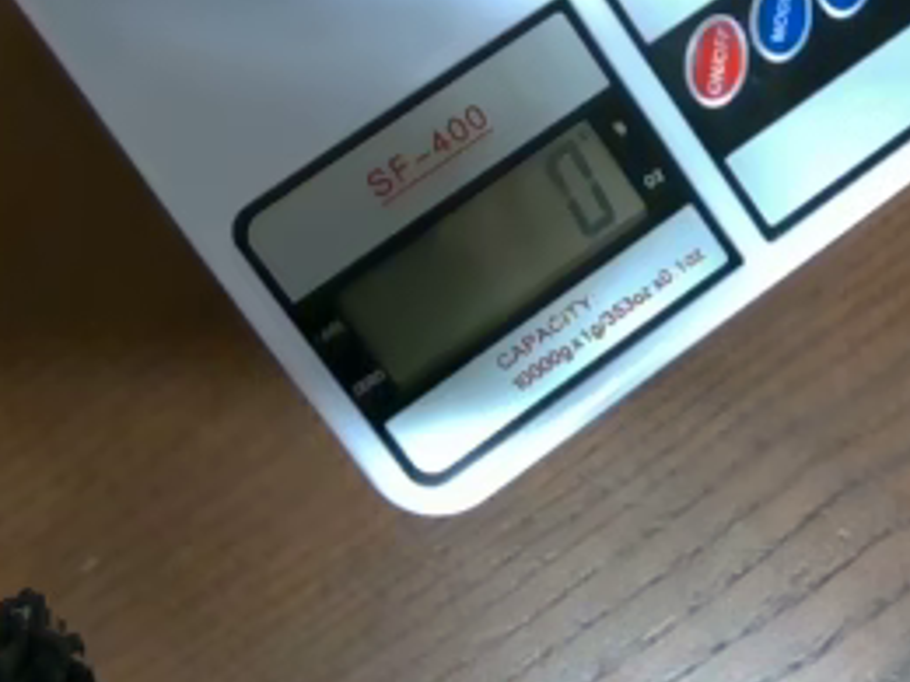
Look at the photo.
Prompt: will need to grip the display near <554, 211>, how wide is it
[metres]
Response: 0.019

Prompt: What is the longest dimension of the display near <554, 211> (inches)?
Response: 2.0

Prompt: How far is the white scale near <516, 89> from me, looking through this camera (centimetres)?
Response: 19.0

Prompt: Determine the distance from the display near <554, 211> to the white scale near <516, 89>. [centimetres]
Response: 2.1

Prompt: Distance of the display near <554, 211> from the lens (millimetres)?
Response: 192

